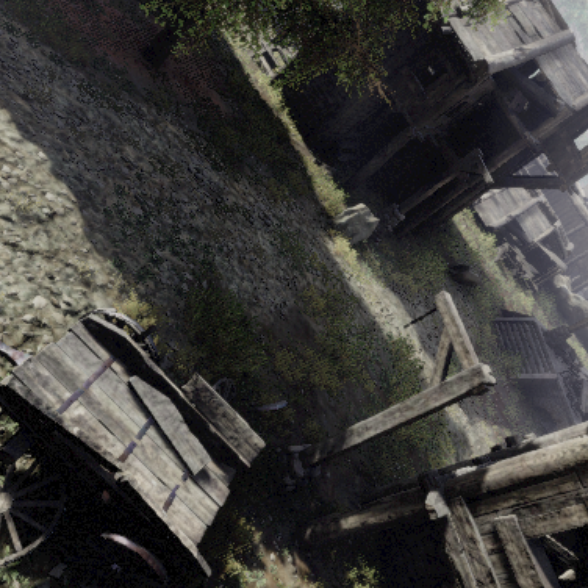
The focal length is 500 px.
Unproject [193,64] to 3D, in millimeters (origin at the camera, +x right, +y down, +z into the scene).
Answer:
(-3054, -7192, 16014)

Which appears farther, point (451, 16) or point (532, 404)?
point (532, 404)

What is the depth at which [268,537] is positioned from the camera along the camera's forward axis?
821cm

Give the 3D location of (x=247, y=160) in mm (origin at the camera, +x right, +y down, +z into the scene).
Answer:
(-1276, -3985, 15054)

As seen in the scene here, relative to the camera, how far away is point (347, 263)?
16292mm

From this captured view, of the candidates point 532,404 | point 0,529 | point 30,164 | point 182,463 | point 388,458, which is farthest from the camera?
point 532,404

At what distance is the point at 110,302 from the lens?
840cm

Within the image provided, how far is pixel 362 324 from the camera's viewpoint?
14.8 metres

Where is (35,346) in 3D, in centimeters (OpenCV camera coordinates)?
(-338, 69, 704)

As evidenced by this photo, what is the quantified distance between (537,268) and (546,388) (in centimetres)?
1696

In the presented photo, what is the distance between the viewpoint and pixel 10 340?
684 cm

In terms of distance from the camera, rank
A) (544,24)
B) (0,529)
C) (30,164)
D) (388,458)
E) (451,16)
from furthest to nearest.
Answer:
(544,24)
(451,16)
(388,458)
(30,164)
(0,529)

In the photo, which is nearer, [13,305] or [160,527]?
[160,527]

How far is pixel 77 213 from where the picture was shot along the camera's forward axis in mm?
8944

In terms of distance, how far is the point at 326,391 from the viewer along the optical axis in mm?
11696

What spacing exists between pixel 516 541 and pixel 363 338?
8.33m

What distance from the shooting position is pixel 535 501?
632 cm

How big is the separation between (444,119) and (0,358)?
1687 cm

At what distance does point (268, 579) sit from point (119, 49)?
12493mm

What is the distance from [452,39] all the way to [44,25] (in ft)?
40.2

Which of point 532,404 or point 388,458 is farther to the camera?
point 532,404

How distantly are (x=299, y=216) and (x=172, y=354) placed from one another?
7.93 meters

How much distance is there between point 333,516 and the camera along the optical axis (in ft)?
27.3
